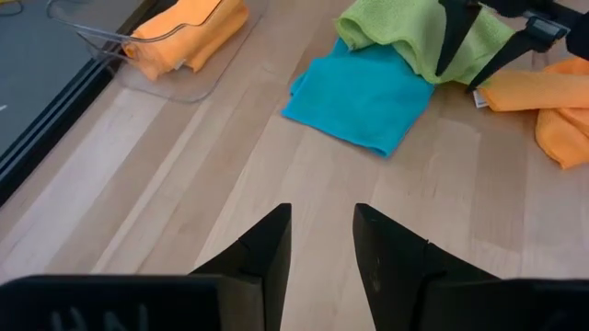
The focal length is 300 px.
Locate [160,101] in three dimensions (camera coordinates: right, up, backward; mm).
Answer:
(-179, 88, -389)

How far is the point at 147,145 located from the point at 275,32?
9.39 inches

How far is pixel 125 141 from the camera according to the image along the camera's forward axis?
364 mm

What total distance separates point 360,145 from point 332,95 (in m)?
0.071

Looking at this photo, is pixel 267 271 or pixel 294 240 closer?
pixel 267 271

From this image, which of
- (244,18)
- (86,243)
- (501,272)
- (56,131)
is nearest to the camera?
(501,272)

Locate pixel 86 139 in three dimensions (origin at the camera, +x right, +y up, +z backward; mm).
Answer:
(-263, 37, -369)

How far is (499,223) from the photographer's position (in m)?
0.283

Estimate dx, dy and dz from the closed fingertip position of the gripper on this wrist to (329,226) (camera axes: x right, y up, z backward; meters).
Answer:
(0.022, -0.038, -0.186)

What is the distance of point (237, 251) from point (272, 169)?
26.2cm

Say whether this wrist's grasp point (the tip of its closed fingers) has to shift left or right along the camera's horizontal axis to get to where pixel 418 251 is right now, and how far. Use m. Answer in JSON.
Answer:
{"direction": "right", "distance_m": 0.018}

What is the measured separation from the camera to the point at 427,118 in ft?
1.134

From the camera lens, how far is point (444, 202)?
29.8 centimetres

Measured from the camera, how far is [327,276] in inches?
10.79

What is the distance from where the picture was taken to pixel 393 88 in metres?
0.341

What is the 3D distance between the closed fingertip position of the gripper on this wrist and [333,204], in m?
0.199

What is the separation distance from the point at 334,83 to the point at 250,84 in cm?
11.1

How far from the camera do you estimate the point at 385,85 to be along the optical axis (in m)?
0.343

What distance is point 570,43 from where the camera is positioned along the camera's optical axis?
0.743ft

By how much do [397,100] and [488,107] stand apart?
0.110 meters

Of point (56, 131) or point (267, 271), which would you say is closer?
point (267, 271)

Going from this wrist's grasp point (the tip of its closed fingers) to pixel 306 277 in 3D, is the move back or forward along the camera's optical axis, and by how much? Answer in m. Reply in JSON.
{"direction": "forward", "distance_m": 0.165}

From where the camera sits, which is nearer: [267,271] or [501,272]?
[267,271]

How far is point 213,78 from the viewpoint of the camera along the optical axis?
1.312 ft

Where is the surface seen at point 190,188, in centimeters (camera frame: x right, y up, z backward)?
(-11.8, -2.1, -32.7)

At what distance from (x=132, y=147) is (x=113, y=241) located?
0.374ft

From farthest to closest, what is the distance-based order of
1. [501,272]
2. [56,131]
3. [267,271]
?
[56,131] > [501,272] > [267,271]
